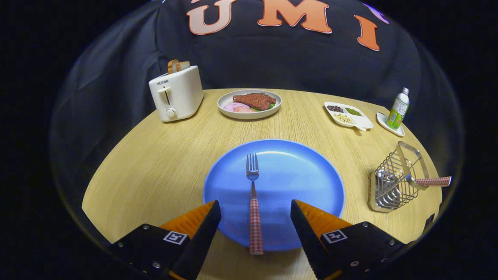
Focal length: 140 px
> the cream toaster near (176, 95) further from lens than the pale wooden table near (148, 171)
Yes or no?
yes
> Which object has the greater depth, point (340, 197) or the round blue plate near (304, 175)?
round blue plate near (304, 175)
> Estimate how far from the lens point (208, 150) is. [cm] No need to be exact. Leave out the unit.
29
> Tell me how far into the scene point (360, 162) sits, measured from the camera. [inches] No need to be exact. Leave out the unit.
9
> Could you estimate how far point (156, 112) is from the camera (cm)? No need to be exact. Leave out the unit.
49
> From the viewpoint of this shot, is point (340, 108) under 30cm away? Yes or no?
no
